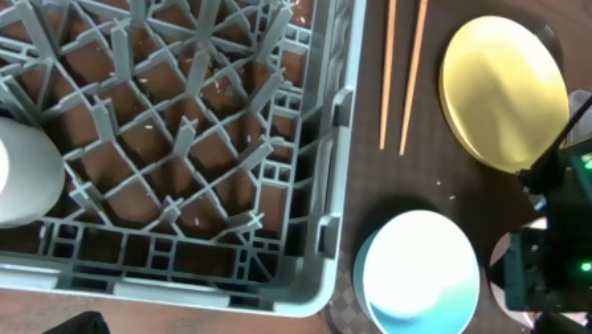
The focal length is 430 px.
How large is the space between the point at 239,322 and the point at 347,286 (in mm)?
103

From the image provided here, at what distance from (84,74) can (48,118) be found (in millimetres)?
45

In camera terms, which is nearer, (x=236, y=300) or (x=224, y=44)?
(x=236, y=300)

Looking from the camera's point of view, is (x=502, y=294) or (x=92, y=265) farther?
(x=502, y=294)

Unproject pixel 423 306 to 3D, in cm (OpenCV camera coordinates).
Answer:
(12.3, 13.5, 40.5)

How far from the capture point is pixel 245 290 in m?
0.339

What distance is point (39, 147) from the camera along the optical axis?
0.937ft

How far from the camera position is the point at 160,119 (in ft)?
1.145

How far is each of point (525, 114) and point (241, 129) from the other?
1.112 feet

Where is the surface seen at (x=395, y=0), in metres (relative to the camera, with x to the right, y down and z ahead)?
(0.105, -0.176, 0.457)

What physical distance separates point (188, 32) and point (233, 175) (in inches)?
5.00

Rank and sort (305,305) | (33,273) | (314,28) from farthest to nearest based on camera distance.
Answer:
1. (314,28)
2. (305,305)
3. (33,273)

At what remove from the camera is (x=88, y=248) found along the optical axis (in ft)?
1.045

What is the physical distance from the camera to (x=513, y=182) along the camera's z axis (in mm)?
477

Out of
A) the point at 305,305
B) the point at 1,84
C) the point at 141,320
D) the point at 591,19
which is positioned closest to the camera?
the point at 305,305

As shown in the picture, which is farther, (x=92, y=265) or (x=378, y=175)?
(x=378, y=175)

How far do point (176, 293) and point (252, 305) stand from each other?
53mm

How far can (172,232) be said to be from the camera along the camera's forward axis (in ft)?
1.115

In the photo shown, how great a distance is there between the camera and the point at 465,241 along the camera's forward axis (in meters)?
0.384

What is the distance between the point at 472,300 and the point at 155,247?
0.278 metres

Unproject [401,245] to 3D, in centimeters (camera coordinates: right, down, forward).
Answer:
(10.1, 7.5, 40.4)

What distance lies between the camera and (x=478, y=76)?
19.05 inches

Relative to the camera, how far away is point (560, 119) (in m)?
0.500
